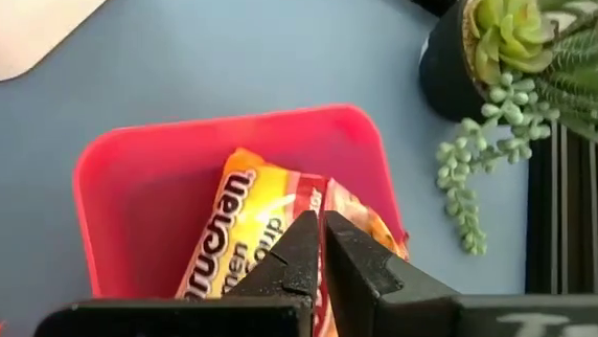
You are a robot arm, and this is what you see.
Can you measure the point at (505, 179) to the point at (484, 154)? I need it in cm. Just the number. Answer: 6.0
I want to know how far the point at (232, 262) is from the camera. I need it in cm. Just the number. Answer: 14.1
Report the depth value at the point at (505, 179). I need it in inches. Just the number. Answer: 11.2
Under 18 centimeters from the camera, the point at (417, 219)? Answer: No
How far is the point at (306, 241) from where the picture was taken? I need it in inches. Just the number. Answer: 3.2
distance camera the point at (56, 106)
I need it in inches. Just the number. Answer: 6.7
